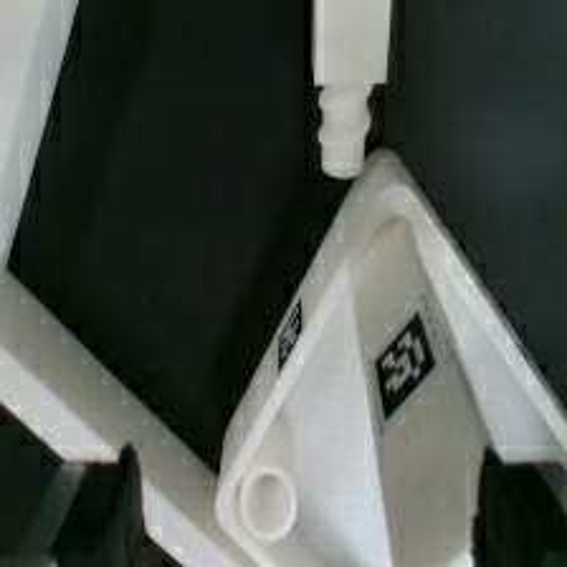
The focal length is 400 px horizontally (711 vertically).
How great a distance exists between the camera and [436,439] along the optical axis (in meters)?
0.120

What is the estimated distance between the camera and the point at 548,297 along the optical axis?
0.227 metres

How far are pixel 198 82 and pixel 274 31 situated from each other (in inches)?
1.58

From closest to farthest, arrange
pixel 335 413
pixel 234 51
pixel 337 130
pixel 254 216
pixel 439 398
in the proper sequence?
1. pixel 439 398
2. pixel 337 130
3. pixel 234 51
4. pixel 254 216
5. pixel 335 413

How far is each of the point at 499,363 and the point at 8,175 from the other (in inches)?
10.67

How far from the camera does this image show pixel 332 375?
0.792 feet

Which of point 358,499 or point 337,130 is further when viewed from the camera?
point 358,499

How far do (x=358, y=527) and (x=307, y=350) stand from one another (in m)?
0.107

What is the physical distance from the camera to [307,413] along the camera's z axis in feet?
0.814

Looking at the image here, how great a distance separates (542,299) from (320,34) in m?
0.160

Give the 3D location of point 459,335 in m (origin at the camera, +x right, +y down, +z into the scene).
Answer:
(0.100, 0.018, 0.233)

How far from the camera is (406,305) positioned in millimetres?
151

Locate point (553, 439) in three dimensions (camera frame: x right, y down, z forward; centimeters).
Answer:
(16.6, 5.6, 25.1)

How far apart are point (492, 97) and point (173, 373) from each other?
19.4 cm

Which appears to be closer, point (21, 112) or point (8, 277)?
point (21, 112)

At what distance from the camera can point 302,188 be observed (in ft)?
0.688

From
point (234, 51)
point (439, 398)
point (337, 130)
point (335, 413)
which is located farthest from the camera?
point (335, 413)

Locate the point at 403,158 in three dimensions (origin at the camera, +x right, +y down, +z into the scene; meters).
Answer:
(0.059, -0.035, 0.204)

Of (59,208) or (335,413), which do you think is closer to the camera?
(59,208)

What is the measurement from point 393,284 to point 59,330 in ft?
0.609

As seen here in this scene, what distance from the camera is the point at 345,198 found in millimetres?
210

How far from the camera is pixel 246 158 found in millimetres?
207

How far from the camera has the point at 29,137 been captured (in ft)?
0.648
